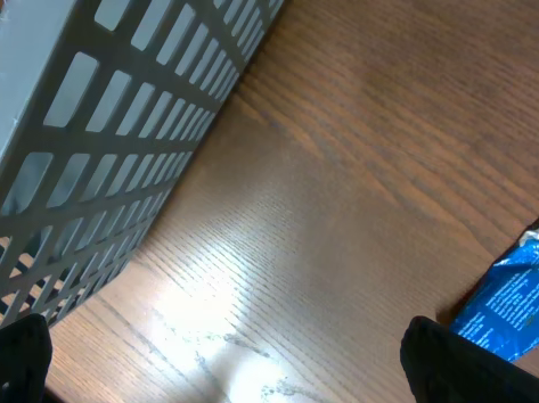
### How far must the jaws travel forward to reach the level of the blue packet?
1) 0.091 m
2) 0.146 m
2

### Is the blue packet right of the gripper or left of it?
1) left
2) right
2

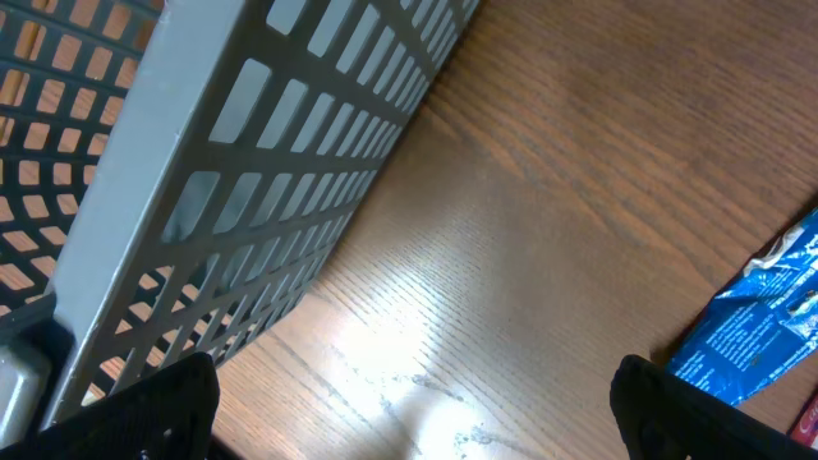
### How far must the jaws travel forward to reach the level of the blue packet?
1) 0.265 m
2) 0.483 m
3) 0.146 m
3

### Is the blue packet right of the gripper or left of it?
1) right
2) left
1

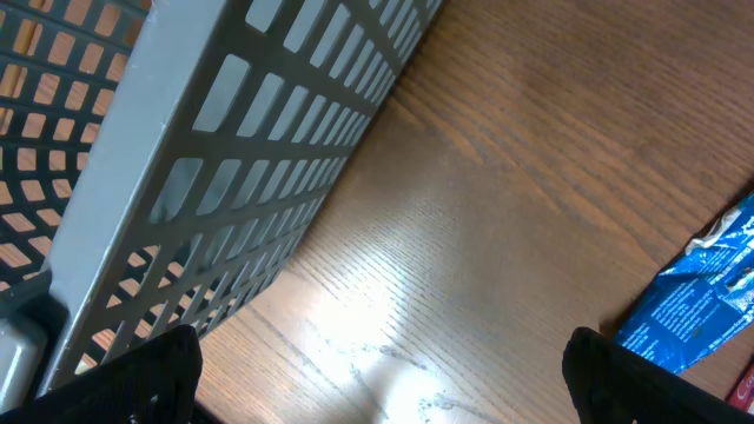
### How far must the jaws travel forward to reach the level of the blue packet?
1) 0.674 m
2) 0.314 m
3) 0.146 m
3

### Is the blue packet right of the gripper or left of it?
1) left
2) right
2

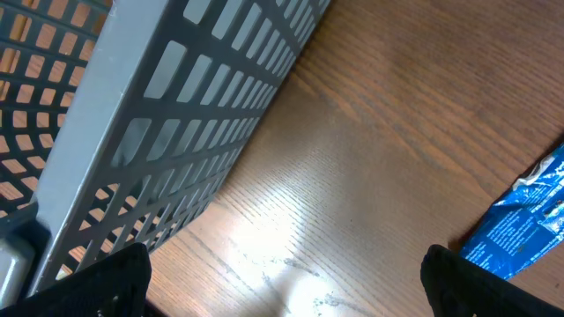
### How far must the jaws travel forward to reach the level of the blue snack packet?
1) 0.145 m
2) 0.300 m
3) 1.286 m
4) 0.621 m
1

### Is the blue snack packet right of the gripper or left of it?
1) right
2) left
1

